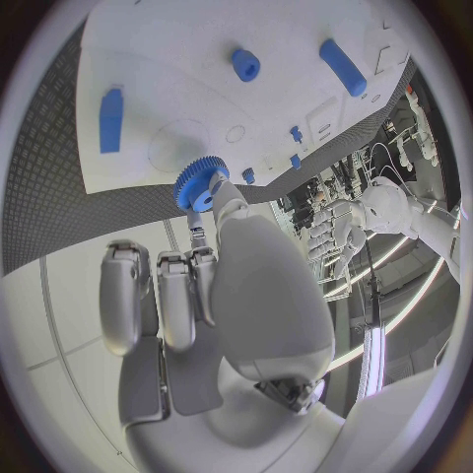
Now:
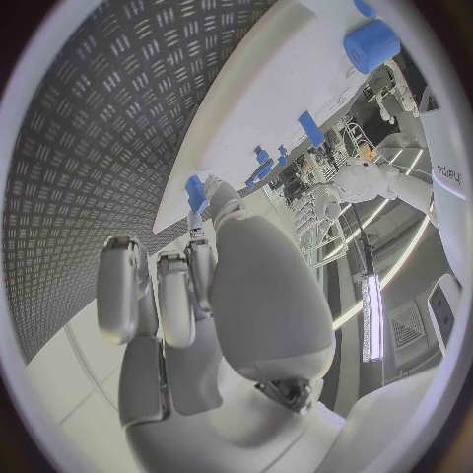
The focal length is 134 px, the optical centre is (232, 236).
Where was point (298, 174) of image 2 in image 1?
[310, 201]
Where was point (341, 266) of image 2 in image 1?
[340, 308]
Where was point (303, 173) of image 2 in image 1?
[315, 202]
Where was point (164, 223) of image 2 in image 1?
[101, 174]
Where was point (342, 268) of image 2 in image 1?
[340, 311]
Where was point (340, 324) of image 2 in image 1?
[331, 369]
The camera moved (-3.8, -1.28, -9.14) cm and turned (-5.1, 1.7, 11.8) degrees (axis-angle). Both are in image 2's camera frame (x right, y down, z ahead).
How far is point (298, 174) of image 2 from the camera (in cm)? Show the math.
In image 1: (310, 201)
Lens distortion: too large to triangulate
Depth by eye ≈ 169.8 cm
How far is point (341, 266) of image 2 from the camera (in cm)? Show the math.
In image 1: (340, 308)
Lens distortion: too large to triangulate
Depth by eye ≈ 236.9 cm
